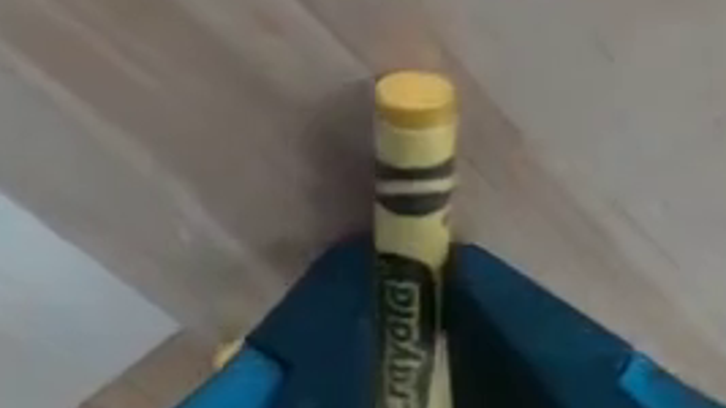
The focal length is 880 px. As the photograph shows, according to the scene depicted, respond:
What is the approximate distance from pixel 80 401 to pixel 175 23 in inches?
2.15

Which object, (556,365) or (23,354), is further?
(23,354)

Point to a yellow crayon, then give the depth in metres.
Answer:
(411, 316), 0.097 metres

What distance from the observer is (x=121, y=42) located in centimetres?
8.5

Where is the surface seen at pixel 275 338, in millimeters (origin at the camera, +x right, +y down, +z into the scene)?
(-8, 11, 77)

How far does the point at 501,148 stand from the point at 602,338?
23 millimetres

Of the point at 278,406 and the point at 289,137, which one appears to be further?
the point at 289,137

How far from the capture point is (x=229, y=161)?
0.09 m

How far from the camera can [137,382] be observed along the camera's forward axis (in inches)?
4.41

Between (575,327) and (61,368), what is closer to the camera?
(575,327)

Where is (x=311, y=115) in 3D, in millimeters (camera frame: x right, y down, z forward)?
(-5, -9, 91)

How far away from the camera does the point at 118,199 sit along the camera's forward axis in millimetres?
96

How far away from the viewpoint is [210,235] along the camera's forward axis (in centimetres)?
9.9

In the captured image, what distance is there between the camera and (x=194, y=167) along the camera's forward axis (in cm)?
9.4

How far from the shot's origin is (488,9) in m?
0.08

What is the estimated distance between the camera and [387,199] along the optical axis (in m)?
0.09

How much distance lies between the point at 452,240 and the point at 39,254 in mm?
47

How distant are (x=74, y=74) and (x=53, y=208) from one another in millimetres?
17
